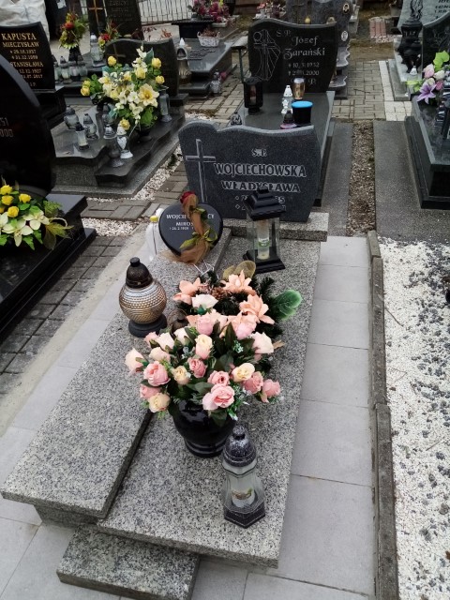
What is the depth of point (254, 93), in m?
3.441
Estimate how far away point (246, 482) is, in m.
1.020
